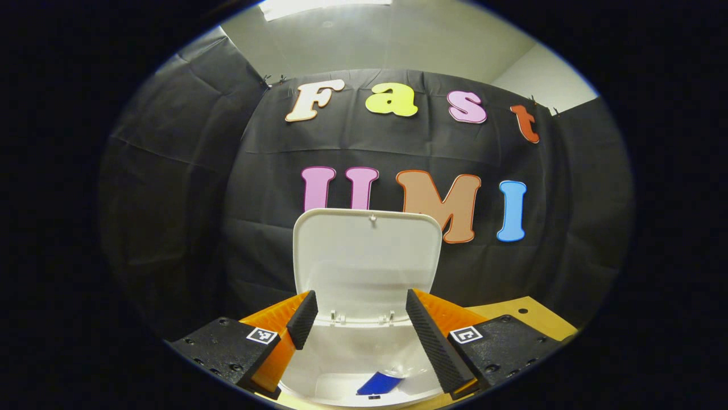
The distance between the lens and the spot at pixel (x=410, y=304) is 129 mm.
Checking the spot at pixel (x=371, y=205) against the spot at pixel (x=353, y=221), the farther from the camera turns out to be the spot at pixel (x=371, y=205).
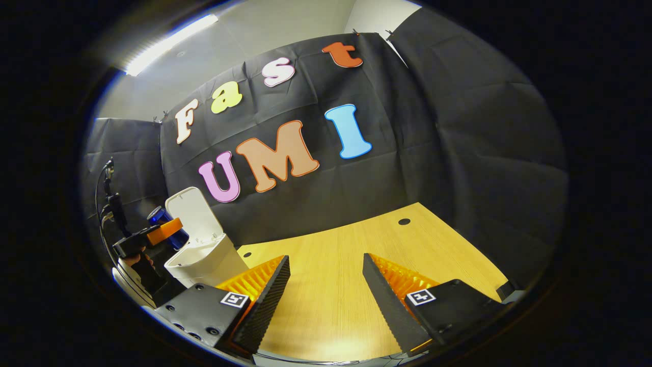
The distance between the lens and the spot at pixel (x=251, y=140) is 764 mm.
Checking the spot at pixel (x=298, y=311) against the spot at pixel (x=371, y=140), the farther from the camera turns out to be the spot at pixel (x=371, y=140).
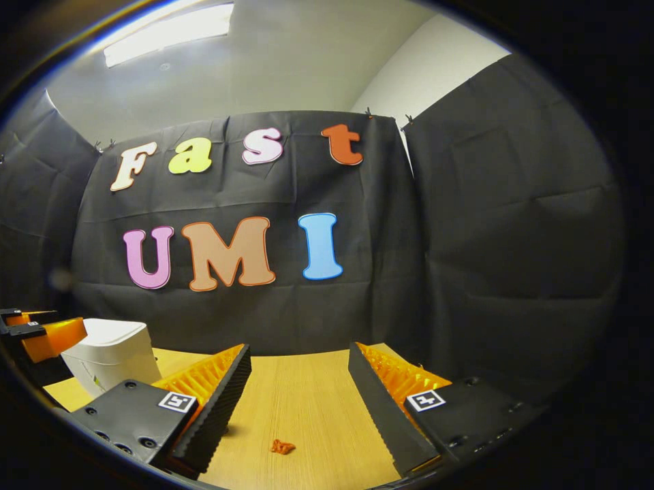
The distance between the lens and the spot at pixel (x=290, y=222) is 886 mm.
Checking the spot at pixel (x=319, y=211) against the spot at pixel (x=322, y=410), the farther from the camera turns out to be the spot at pixel (x=319, y=211).
